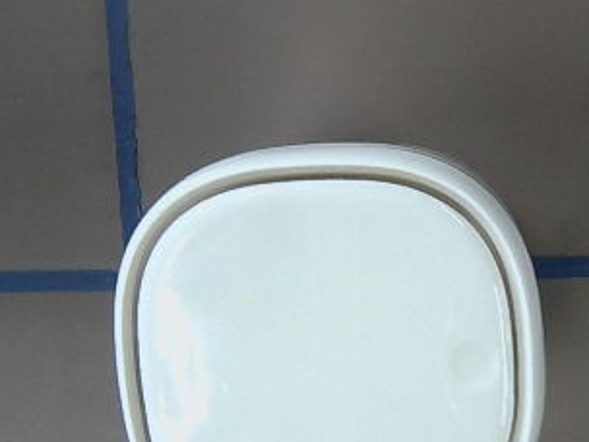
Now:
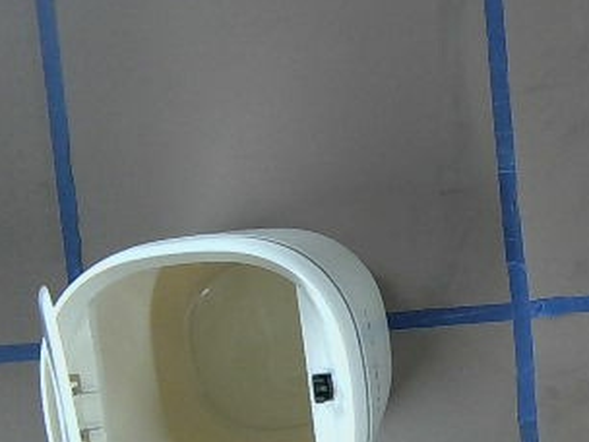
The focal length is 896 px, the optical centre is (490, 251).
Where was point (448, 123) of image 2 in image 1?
out of view
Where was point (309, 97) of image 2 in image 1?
out of view
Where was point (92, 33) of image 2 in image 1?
out of view
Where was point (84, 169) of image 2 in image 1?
[146, 58]
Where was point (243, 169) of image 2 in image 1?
[345, 70]
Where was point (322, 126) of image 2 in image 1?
[448, 22]
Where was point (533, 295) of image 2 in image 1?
out of view
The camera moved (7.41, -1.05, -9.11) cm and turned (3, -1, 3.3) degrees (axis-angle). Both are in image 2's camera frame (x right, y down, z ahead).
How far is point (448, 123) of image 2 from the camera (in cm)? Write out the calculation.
Match in image 1: out of view, so can't triangulate
Estimated depth ≈ 48.3 cm
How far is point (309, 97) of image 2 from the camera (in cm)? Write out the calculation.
Match in image 1: out of view, so can't triangulate
Estimated depth ≈ 48.3 cm
